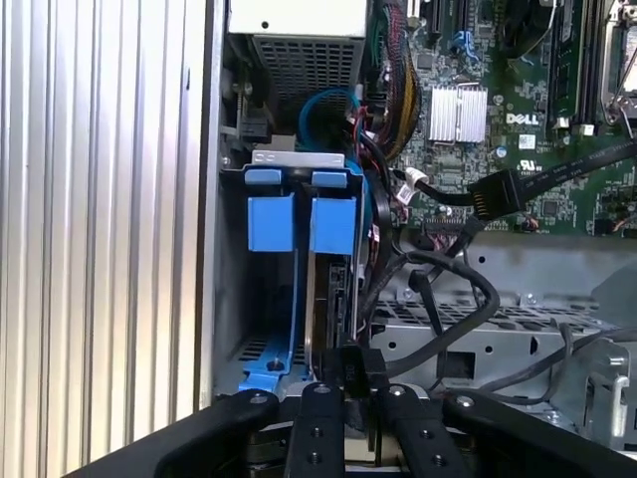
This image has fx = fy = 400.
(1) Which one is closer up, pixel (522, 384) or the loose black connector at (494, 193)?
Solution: The nearer one is the loose black connector at (494, 193).
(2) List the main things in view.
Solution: Ribbed metal surface, computer case, green circuit board, heatsink, cables, blue plastic parts, black gripper
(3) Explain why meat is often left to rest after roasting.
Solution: Resting lets the juices settle back through the meat, so less runs out when it is cut.
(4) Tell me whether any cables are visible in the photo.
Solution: Yes, there are several cables visible.
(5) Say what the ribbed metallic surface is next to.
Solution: The ribbed metallic surface is next to the open computer case, on its left.
